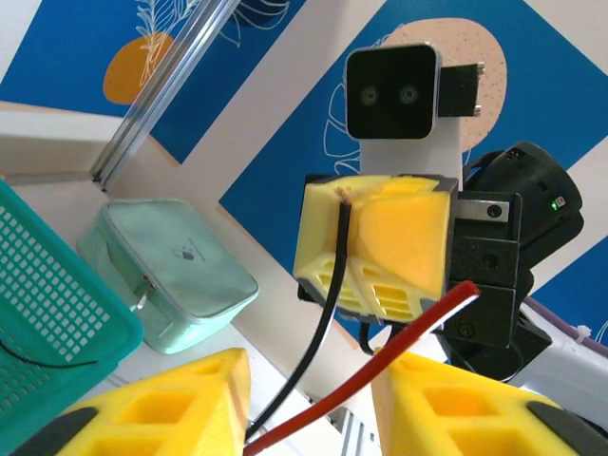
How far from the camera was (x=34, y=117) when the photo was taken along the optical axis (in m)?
0.583

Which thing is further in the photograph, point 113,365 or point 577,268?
point 577,268

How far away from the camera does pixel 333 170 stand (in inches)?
27.73

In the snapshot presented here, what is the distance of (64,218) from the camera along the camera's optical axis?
24.76 inches

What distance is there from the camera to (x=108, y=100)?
68.1 centimetres

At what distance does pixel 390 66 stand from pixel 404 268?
0.105 metres

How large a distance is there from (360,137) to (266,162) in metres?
0.566

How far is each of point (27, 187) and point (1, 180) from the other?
212 mm

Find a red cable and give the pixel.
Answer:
(399,337)

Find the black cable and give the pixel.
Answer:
[328, 313]

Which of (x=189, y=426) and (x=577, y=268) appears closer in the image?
(x=189, y=426)

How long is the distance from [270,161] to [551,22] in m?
0.515

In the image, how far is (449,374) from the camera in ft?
0.246

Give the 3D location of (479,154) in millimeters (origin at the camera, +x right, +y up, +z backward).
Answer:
(300, 125, -638)

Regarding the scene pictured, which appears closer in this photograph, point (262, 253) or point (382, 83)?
point (382, 83)

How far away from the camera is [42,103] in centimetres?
57.4

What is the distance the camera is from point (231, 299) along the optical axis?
62.5 cm

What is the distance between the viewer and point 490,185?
22.8cm

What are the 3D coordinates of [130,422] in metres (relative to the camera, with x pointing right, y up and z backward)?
(-0.030, -0.033, -0.063)
